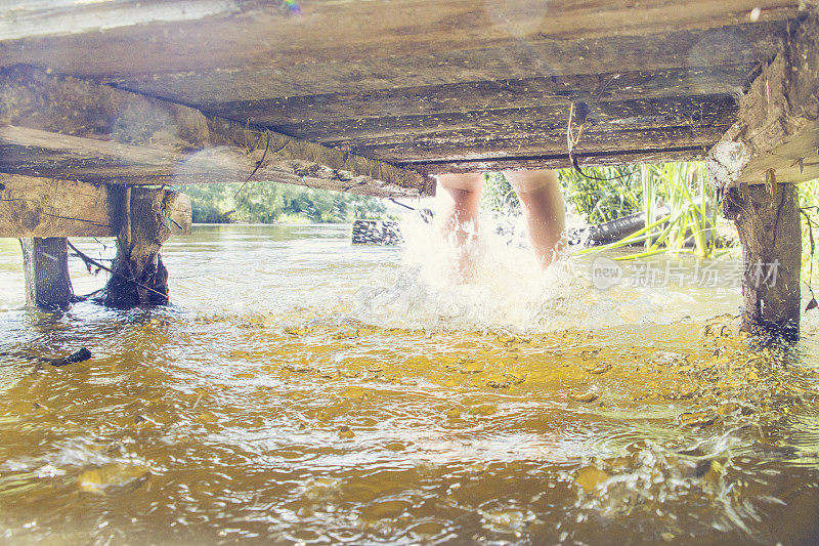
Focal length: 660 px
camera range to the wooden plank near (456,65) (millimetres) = 949
